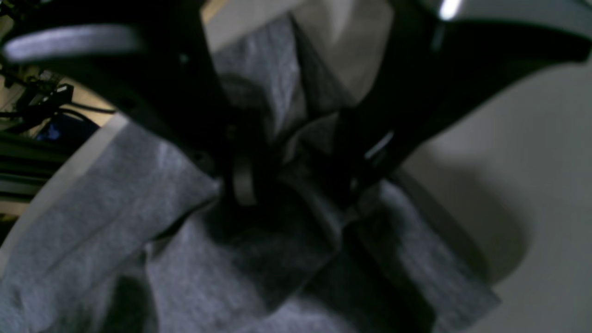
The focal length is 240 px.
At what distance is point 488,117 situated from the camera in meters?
0.098

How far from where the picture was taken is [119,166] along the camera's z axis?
0.153 m

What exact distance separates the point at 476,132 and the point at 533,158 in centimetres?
2.0

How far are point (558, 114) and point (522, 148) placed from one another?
1.9 centimetres

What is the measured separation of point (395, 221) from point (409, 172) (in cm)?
2.2

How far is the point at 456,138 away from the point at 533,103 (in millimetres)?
29

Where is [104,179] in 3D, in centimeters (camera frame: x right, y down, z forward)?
(-11.8, 0.9, 15.3)

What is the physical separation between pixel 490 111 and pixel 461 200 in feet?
0.124

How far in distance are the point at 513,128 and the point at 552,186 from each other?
0.079 feet

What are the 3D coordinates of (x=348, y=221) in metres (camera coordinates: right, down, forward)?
(0.023, 0.025, 0.102)

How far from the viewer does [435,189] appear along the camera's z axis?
97 mm

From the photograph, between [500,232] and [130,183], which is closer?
[500,232]

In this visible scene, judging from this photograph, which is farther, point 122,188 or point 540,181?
point 122,188

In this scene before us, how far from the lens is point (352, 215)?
0.336ft

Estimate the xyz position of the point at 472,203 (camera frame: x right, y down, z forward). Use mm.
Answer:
(66, 14, 93)

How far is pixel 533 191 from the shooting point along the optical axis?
0.087 metres

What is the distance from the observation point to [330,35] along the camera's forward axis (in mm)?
130

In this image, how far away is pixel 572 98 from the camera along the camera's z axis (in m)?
0.089

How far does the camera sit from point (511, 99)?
97mm

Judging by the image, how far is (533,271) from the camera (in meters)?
0.082

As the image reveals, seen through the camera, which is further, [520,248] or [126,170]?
[126,170]
